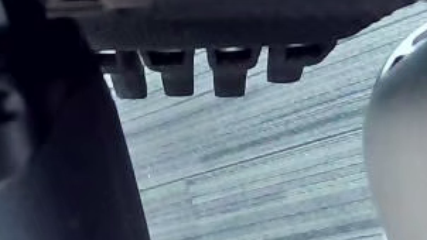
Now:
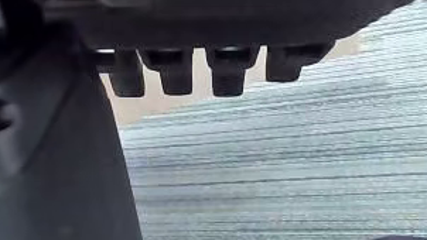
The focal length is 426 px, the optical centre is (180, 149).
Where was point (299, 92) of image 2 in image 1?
out of view
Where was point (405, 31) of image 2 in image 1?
out of view
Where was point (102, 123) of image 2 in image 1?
on the gripper
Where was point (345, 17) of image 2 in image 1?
on the gripper
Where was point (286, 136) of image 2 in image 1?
hidden
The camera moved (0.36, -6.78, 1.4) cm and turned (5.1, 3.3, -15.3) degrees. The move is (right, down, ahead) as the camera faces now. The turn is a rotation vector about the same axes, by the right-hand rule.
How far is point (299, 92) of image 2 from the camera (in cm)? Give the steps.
In image 1: out of view, so can't triangulate
Estimated depth: about 62.3 cm
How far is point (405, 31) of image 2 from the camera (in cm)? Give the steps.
In image 1: out of view, so can't triangulate
Estimated depth: about 59.5 cm
